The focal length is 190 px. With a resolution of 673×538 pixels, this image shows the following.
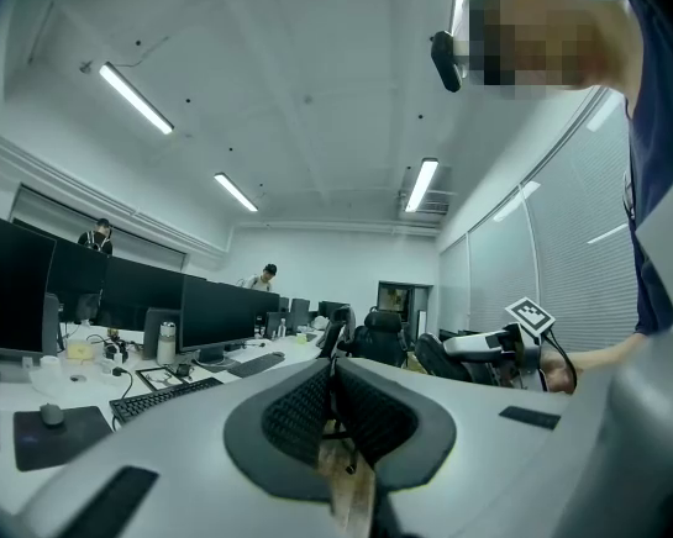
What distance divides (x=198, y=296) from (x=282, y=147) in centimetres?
294.1

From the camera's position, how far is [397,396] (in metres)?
0.06

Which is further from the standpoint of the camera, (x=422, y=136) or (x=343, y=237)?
(x=343, y=237)

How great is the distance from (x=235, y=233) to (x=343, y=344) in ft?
14.59

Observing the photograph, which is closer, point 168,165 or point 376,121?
point 376,121

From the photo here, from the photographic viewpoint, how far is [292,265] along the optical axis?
424.7 centimetres

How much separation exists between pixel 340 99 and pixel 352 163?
4.040 feet

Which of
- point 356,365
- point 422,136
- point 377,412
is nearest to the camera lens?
point 377,412

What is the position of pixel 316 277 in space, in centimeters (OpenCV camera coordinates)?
(-44.1, 18.0, 412.4)

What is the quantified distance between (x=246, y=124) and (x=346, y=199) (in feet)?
8.27

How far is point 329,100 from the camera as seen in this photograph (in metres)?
1.93

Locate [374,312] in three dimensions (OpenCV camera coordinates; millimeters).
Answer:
(360, 411, 1704)

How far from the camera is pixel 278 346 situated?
1491 millimetres

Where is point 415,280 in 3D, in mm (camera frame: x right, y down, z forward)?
(1703, 253, 3848)

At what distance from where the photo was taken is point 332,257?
13.725 ft

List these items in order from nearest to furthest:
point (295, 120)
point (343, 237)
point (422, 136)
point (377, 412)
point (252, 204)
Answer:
point (377, 412) < point (295, 120) < point (422, 136) < point (252, 204) < point (343, 237)

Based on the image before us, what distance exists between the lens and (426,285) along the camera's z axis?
3817mm

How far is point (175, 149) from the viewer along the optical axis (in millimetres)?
2239

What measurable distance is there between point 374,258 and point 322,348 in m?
2.82

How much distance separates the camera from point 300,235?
4414 mm

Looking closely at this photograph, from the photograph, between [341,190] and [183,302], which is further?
[341,190]

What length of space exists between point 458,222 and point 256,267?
439.1 cm

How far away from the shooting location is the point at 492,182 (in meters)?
1.80
